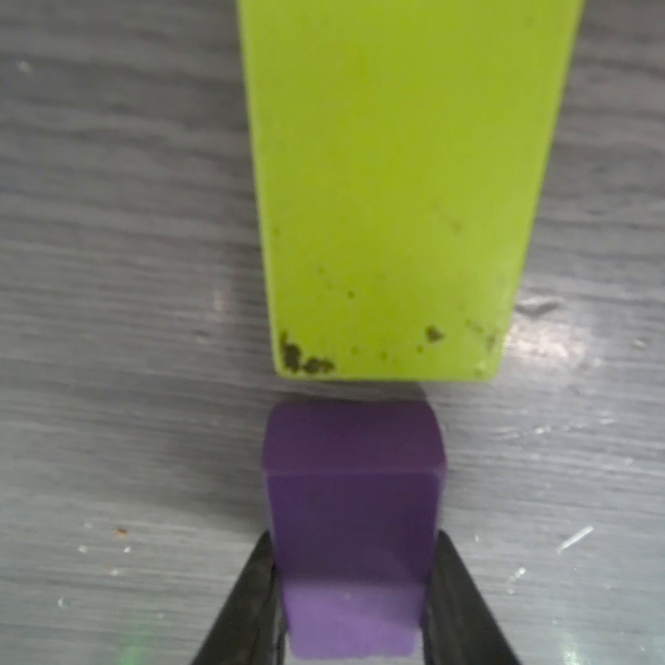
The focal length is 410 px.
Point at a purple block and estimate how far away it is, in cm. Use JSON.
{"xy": [362, 578], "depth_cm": 7.9}
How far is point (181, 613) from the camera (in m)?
0.115
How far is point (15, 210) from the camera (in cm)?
5.9
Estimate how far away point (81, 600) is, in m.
0.112
